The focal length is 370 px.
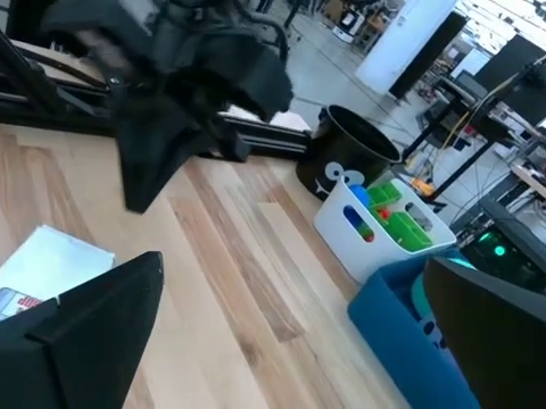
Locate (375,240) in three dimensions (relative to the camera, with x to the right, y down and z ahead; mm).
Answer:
(127, 44, 462)

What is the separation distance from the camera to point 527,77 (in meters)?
2.882

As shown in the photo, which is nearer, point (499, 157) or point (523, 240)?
point (523, 240)

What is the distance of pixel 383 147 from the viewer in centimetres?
63.5

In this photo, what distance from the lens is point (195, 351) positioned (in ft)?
0.958

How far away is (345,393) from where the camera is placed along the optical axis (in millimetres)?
345

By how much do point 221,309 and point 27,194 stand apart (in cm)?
19.7

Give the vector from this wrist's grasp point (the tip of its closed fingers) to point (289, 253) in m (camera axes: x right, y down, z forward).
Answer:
(0.013, 0.042, 0.348)

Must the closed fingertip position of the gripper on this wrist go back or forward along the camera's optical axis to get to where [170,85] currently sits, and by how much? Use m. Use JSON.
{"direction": "forward", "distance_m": 0.126}

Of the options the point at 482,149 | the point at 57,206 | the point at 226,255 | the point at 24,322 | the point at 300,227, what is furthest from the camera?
the point at 482,149

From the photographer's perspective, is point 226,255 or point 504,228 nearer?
point 226,255

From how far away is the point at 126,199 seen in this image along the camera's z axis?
25.0cm

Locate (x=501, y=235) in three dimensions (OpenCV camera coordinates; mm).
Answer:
(1639, 225, 2704)

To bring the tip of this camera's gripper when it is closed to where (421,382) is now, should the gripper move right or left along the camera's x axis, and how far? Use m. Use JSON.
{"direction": "right", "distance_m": 0.139}

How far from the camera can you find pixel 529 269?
8.441ft

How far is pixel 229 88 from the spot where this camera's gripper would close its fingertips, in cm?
17.8

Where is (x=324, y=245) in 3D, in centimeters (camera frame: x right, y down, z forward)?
(7.1, 5.7, 51.4)

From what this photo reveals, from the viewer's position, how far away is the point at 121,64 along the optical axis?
22.1 cm

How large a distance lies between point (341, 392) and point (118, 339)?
317mm

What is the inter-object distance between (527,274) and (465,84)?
5.335ft

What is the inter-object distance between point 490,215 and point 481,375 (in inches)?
123.88

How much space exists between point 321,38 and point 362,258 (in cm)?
578.0

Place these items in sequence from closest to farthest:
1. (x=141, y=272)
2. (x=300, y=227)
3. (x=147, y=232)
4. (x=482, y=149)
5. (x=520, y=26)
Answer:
(x=141, y=272)
(x=147, y=232)
(x=300, y=227)
(x=482, y=149)
(x=520, y=26)

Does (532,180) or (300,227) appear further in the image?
(532,180)

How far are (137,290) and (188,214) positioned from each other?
32.5 centimetres

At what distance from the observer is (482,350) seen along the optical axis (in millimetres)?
85

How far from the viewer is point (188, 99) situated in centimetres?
25.2
